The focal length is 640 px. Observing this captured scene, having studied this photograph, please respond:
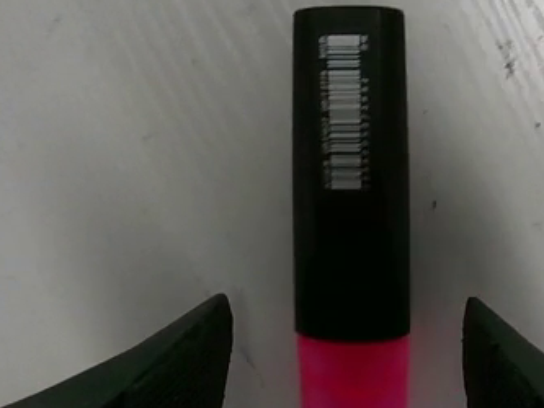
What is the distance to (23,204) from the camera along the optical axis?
17.4 centimetres

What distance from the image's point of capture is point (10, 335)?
185 millimetres

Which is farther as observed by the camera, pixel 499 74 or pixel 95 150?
pixel 95 150

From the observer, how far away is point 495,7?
0.135m

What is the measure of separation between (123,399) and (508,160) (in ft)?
0.320

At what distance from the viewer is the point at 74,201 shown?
6.71 inches

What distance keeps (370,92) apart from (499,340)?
58 mm

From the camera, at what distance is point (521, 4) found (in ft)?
0.439

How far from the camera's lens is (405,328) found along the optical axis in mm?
146

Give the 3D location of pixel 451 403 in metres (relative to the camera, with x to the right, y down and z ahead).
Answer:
(0.046, 0.052, 0.158)

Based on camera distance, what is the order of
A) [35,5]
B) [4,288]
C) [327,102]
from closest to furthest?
1. [327,102]
2. [35,5]
3. [4,288]

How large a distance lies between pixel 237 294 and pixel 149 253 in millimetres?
25

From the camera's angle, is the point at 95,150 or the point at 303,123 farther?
the point at 95,150

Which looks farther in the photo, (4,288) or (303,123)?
(4,288)

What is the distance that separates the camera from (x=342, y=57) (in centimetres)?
13.5

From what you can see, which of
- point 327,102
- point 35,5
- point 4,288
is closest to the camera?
point 327,102

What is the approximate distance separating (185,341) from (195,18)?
75 mm

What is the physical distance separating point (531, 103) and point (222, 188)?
0.247ft

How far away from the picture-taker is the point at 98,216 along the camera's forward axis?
0.557ft

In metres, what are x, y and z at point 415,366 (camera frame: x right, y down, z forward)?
(0.037, 0.042, 0.158)

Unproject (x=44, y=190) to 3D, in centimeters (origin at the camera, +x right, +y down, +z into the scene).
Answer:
(-5.6, -0.3, 17.2)

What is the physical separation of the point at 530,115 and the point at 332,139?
1.78 inches

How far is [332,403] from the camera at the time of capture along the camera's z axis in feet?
0.486
